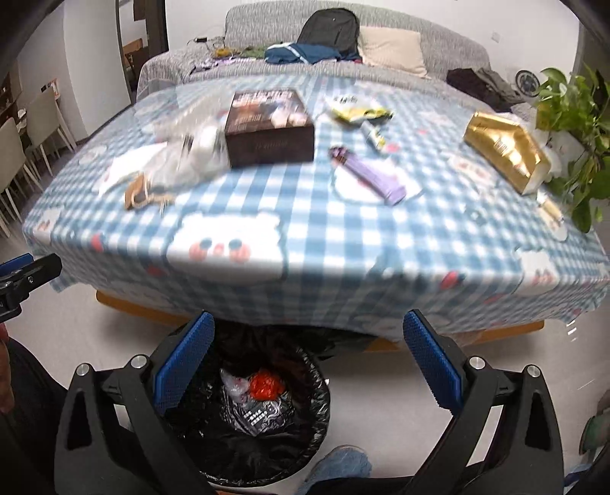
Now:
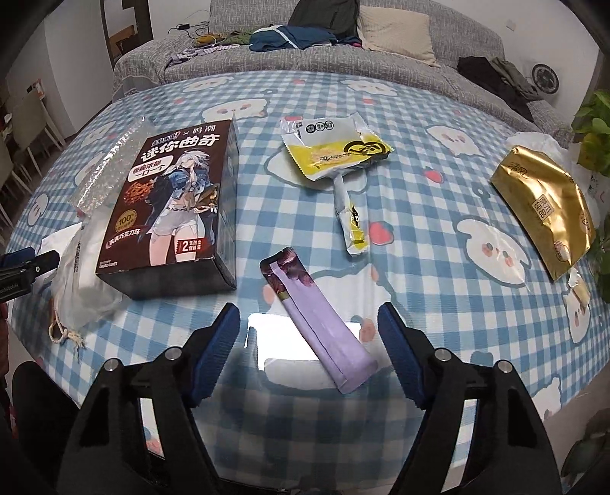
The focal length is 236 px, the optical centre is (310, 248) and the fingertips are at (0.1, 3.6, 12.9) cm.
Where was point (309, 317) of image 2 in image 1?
[361, 170]
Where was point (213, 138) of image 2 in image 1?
[290, 93]
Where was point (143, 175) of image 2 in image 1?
[246, 104]
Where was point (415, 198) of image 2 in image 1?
[411, 138]
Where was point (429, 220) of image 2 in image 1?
[421, 148]
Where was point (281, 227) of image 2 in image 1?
[335, 141]
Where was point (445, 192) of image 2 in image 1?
[430, 139]
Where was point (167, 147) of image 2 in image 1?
[258, 96]
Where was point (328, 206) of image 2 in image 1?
[360, 135]
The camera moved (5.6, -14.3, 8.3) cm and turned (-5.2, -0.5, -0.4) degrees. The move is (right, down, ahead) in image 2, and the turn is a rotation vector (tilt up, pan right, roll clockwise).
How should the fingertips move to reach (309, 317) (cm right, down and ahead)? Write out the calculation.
Match in image 1: (361, 170)
Lens distortion: small
Without the rotation = (361, 170) rotated by (5.2, 0.5, 0.4) degrees = (366, 146)
Disparity in y = 146 − 317 = -171 px
Pixels from centre = 146 − 248 = -102 px
Depth = (focal length × move down − pixels from centre × move ahead) / disparity = (236 × (-14.3) − (-102) × 8.3) / (-171) = (-3374.8 − (-846.6)) / (-171) = -2528.2 / (-171) = 14.8 cm
Right of the camera ≈ -0.1 cm
Down from the camera ≈ 4.5 cm
Offset = (right, down, depth) − fingertips = (-0.1, 4.5, 14.8) − (0.1, 3.6, 12.9) = (-0.2, 0.9, 1.9) cm
Between the fingers? maybe
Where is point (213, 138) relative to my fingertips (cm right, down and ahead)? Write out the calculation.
Match in image 1: (290, 93)
Lens distortion: too large to triangulate
Estimated depth ≈ 16.8 cm
Right of the camera ≈ -8.1 cm
Down from the camera ≈ -9.1 cm
Offset = (right, down, depth) − fingertips = (-8.1, -9.1, 16.8) − (0.1, 3.6, 12.9) = (-8.2, -12.7, 3.9) cm
Between the fingers? no
